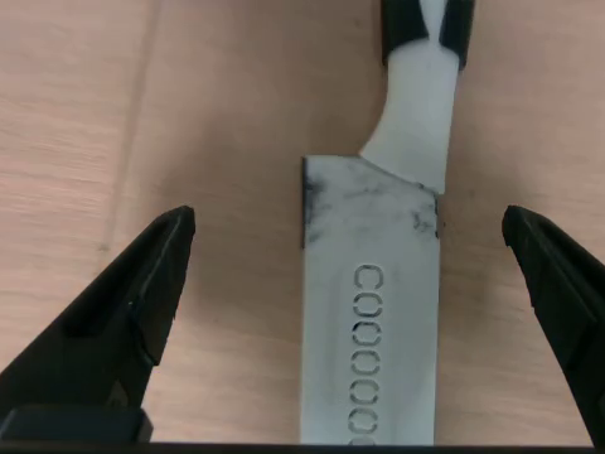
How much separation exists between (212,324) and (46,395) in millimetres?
75

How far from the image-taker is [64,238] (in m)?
0.144

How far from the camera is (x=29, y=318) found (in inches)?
5.57

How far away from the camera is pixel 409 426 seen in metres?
0.122

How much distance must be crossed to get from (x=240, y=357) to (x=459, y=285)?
0.077m

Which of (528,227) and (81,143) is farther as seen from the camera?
(81,143)

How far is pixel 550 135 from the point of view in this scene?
140 millimetres

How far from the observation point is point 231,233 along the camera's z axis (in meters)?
0.142

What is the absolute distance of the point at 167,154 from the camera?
0.146 metres

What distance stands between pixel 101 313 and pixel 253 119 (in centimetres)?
8.6

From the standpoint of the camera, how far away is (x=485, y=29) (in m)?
0.145

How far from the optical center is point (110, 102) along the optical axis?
14.9 cm

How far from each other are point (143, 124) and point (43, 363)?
0.098 meters

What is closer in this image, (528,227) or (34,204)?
(528,227)

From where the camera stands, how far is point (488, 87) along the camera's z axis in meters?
0.143

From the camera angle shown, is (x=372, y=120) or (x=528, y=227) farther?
(x=372, y=120)

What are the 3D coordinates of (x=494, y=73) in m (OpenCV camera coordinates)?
(0.069, -0.055, 0.143)

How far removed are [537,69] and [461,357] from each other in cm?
10.5

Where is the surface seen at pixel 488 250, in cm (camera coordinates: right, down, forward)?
(6.3, 0.8, 13.7)

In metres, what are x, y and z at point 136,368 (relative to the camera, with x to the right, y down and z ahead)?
(-0.034, 0.029, 0.085)

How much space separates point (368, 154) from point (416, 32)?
0.142 feet
